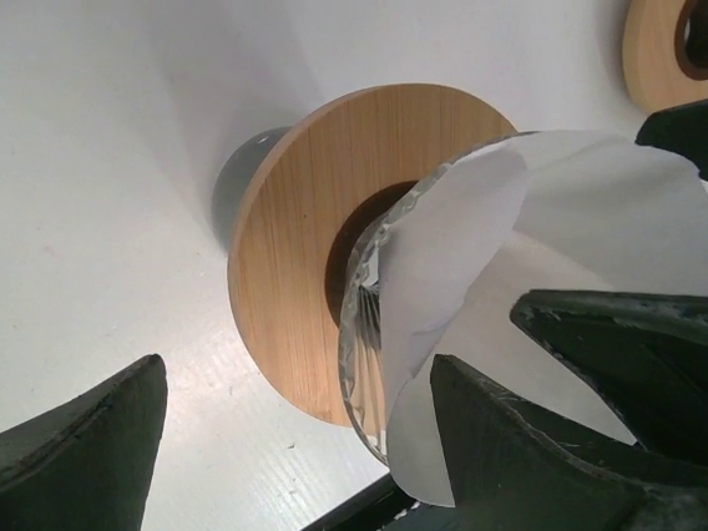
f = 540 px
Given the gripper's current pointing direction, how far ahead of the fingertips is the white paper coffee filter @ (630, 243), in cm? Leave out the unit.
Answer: 0.8
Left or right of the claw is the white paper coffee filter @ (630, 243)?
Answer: right
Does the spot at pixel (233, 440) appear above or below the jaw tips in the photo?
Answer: below
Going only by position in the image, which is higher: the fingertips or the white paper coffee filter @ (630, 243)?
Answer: the white paper coffee filter @ (630, 243)
